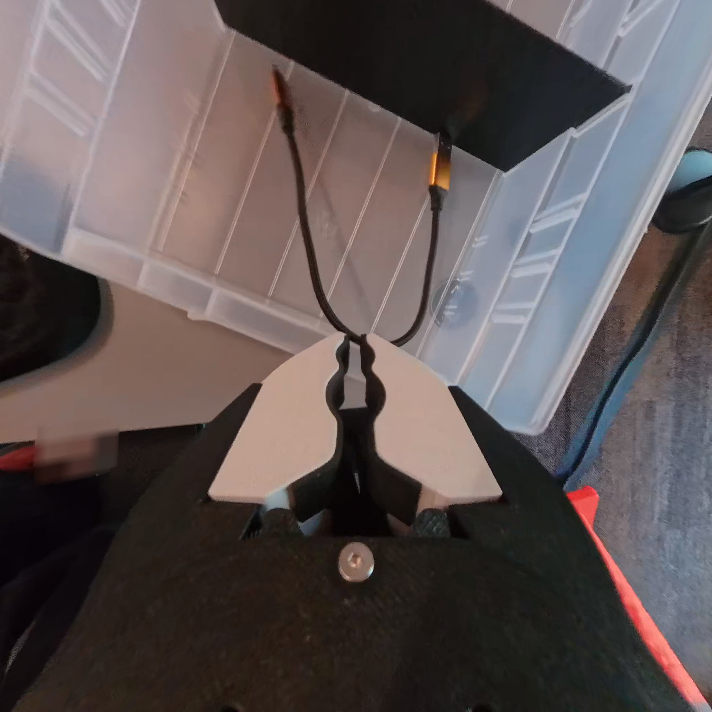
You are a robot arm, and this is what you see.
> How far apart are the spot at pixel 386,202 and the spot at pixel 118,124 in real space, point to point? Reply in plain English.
Straight-line distance, the spot at pixel 386,202 to the spot at pixel 118,124: 13.7cm.
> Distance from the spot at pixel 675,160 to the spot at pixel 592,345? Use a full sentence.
As the crow flies, the spot at pixel 592,345 to the spot at pixel 675,160 is 111.4cm.
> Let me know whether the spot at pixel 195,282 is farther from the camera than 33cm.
nope
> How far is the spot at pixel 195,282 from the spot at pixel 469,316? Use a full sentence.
As the crow flies, the spot at pixel 195,282 to the spot at pixel 469,316 is 14.3cm.
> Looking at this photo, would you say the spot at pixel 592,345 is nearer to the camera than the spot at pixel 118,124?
nope
